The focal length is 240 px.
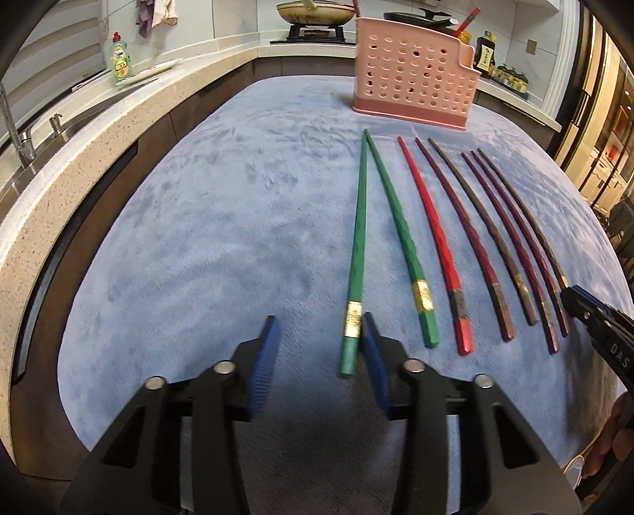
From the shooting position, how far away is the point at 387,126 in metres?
0.268

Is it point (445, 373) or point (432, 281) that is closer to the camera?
point (445, 373)

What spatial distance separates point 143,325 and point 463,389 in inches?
6.46

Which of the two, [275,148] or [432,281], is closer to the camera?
[432,281]

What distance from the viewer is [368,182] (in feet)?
0.635

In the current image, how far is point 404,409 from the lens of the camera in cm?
6.1

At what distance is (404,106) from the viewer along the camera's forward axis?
0.278m

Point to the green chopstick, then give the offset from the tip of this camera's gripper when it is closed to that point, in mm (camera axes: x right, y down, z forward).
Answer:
[357, 254], offset (24, -37, 17)

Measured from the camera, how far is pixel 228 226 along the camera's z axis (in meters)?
0.162

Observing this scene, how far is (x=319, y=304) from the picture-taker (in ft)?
0.425

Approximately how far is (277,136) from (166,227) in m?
0.155

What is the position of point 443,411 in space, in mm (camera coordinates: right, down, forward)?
(36, 44, 53)

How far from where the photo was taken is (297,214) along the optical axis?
169 millimetres

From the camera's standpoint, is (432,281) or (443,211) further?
(443,211)

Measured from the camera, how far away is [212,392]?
6.2 centimetres

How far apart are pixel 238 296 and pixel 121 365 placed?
0.089 metres

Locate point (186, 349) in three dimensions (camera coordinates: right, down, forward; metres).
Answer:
(-0.071, 0.050, 0.110)

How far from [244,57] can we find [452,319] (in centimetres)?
73.0
